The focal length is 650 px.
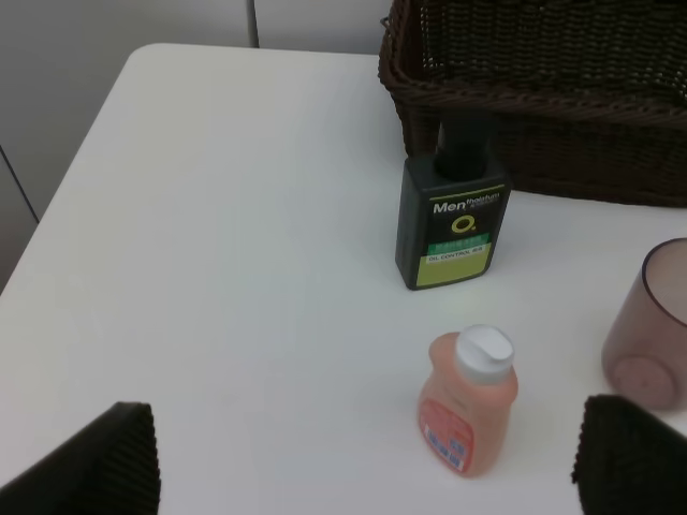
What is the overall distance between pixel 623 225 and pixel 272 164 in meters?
0.32

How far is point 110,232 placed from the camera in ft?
1.87

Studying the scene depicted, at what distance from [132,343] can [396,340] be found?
0.20 meters

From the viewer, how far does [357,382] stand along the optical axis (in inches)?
18.72

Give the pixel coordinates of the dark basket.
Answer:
(537, 86)

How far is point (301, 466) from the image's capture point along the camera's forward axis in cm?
43.6

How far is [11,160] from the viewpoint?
0.97 m

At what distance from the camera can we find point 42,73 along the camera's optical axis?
84.9 cm

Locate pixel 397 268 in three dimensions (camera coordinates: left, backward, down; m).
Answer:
(-0.040, -0.544, 0.006)

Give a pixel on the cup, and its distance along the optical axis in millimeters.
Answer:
(648, 327), 406 millimeters

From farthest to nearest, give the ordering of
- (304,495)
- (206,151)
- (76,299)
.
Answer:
(206,151) > (76,299) > (304,495)

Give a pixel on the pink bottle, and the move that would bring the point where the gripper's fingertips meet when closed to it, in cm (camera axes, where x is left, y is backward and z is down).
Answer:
(469, 399), offset (-6.6, -25.2, 4.9)

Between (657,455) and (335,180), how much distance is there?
1.738ft

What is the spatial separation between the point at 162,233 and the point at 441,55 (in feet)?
1.20

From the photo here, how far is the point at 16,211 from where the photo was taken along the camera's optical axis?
1053 mm

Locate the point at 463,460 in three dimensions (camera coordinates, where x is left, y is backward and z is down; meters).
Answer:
(-0.072, -0.414, 0.126)

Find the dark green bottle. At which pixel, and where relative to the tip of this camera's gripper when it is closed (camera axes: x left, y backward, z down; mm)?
[452,221], offset (-72, -351, -59)

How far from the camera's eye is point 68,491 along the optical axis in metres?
0.09

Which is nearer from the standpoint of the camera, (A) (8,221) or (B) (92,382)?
(B) (92,382)

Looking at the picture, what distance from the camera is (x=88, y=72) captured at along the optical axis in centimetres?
84.6
